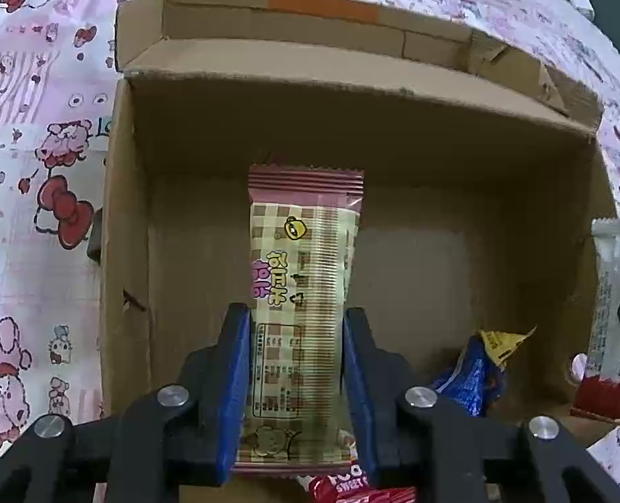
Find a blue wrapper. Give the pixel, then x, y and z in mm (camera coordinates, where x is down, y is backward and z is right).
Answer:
(473, 374), at (70, -211, 91)

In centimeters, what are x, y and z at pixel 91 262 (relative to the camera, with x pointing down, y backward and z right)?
(0.9, -23.9, -14.0)

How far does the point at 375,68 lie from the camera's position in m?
0.20

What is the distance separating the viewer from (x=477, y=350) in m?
0.22

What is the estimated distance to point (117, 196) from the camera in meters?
0.14

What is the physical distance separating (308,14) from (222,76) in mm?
194

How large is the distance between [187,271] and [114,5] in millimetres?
342

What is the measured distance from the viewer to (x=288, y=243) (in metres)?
0.12

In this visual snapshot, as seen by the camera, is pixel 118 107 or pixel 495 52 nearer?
pixel 118 107

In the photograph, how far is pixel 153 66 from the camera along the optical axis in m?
0.14

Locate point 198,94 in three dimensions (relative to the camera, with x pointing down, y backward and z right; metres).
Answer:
(-0.064, -0.157, -0.046)

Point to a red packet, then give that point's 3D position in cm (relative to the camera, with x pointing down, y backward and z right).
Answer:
[359, 495], at (9.4, -13.9, 2.0)

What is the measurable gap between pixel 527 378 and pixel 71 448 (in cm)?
30.0

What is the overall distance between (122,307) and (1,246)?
0.535ft

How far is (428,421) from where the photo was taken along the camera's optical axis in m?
0.07

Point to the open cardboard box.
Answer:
[131, 254]

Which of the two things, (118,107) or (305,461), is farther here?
(118,107)

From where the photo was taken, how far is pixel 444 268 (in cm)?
27.4

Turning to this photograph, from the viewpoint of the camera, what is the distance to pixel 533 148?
0.748ft

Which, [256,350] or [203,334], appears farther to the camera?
[203,334]
